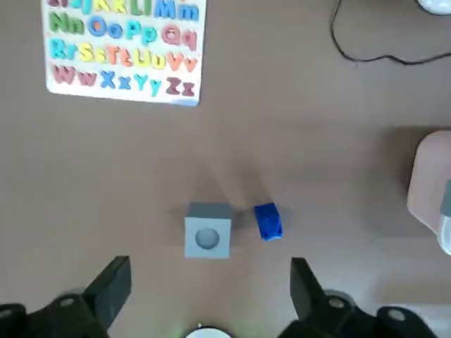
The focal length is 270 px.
**Question:** Does the irregular blue toy near [266, 214] lie on the left-hand or right-hand side of the gripper?
**Answer:** right

**Question:** Tell the distance of the fingers tips to the grey block near [207, 220]. I need it in inches. Roughly is fine.
**Answer:** 15 inches

